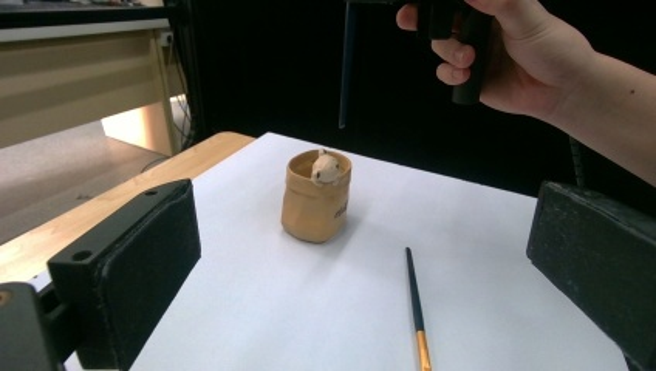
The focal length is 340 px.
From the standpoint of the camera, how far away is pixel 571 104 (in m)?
0.275

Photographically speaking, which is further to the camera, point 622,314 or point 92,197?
point 92,197

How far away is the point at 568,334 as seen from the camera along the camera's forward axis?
0.296 m

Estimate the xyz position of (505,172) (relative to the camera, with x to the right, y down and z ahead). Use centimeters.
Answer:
(47.7, -3.6, 90.1)

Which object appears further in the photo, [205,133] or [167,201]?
[205,133]

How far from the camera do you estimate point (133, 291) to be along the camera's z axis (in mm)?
65

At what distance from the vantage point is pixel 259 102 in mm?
1315

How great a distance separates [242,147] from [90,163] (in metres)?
1.690

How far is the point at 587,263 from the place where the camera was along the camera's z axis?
0.075m

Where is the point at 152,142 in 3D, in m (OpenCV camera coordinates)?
(-1.036, -0.253, 1.974)

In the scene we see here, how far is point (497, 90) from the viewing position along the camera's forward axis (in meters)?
0.296

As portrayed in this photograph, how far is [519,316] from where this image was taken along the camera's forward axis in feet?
1.017

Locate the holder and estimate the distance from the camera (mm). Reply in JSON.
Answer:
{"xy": [314, 198], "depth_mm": 346}

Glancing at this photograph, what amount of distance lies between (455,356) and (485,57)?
0.818 ft

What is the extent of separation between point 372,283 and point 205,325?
157 millimetres

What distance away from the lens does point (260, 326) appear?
0.283m

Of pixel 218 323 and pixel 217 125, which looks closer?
pixel 218 323

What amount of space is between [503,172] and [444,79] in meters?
0.715

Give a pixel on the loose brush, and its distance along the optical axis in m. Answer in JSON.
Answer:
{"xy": [416, 305], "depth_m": 0.303}
